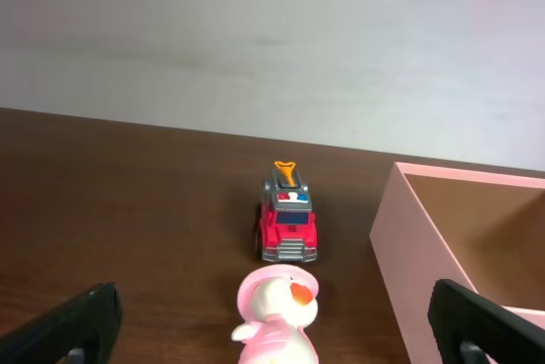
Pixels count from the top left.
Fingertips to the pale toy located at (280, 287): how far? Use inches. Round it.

~6 inches

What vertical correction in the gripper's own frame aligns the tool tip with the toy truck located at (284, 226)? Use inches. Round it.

down 4 inches

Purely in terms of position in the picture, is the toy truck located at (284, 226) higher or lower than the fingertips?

higher

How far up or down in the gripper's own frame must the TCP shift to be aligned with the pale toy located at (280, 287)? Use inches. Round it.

down 4 inches

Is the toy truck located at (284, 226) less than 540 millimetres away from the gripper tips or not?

yes

